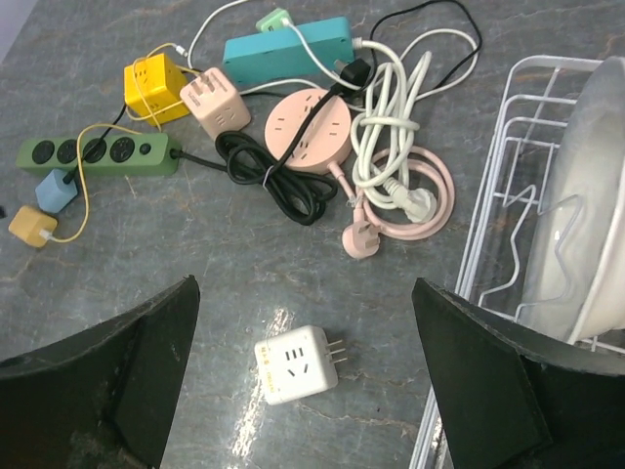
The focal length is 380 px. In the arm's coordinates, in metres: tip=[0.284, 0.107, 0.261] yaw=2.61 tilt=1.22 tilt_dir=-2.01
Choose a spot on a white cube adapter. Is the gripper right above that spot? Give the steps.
White cube adapter: at (298, 363)
Going straight down, the gripper lands at: (372, 337)
Gap right in the picture ≈ -0.059 m
Gap up in the picture ≈ -0.026 m
Picture right, in the arm's axes = (cos(yaw), sin(yaw)) = (cos(2.61), sin(2.61)) = (-0.862, 0.507)
Picture up, in the arm's axes = (-sin(yaw), cos(yaw)) = (-0.507, -0.862)
Move = gap right * picture right + gap up * picture up = -0.059 * (-0.862, 0.507) + (-0.026) * (-0.507, -0.862) = (0.064, -0.008) m
Target = tip + move = (0.284, 0.107) + (0.064, -0.008) = (0.348, 0.099) m
Length of the move = sqrt(0.064^2 + (-0.008)^2) = 0.064 m
Lined up (within 0.02 m)? 0.064 >= 0.02, so no
